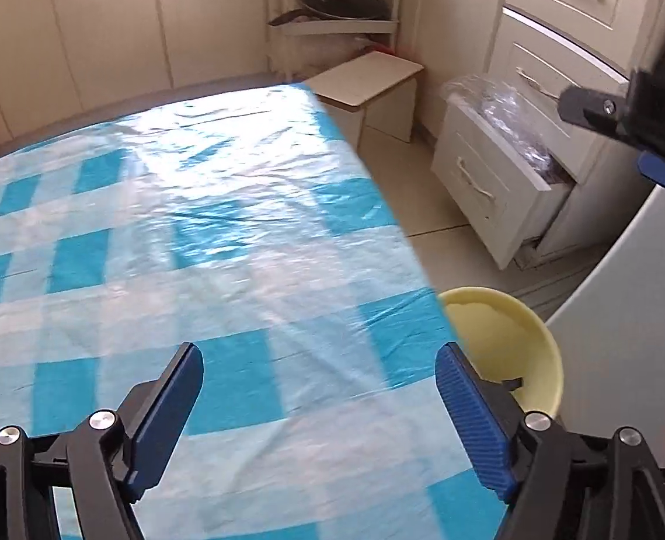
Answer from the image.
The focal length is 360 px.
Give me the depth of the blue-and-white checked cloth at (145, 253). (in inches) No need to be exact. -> Around 9 in.
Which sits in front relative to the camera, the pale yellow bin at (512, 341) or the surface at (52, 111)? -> That's the pale yellow bin at (512, 341).
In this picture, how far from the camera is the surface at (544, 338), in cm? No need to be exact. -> Roughly 40 cm from the viewpoint.
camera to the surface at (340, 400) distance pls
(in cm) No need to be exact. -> It's about 18 cm away.
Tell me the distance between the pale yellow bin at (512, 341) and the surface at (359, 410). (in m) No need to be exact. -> Somewhere around 0.37 m.
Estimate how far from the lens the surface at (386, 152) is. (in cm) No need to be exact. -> It's about 103 cm away.
